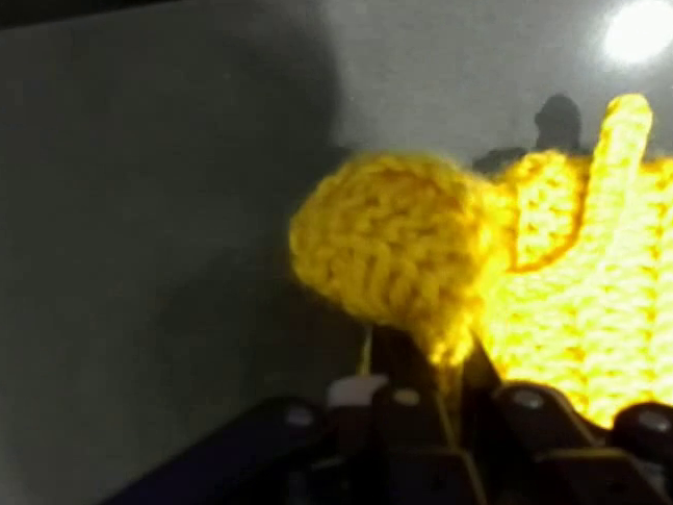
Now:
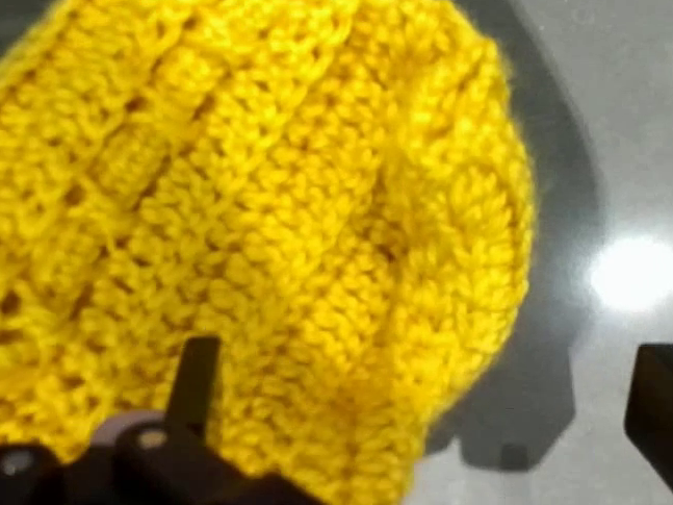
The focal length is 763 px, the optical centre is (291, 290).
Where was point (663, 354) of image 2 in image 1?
on the gripper
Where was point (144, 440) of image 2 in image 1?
on the gripper
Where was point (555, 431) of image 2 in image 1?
out of view
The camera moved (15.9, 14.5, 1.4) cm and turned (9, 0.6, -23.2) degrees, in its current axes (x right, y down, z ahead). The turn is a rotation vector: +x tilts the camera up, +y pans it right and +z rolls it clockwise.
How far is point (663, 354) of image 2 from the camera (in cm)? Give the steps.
Match in image 1: it moves with the camera, so can't triangulate
Estimated depth ≈ 15.1 cm
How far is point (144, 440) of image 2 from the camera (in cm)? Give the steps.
Match in image 1: it moves with the camera, so can't triangulate
Estimated depth ≈ 11.3 cm
